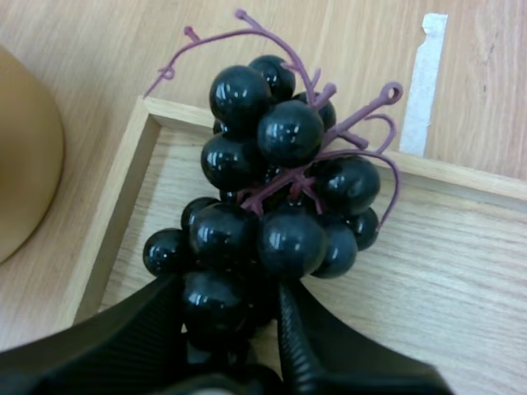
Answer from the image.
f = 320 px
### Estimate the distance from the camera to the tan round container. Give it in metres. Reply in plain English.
From the viewpoint of this photo, the tan round container is 0.139 m away.

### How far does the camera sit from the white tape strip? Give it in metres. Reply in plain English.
The range from the camera to the white tape strip is 0.157 m.

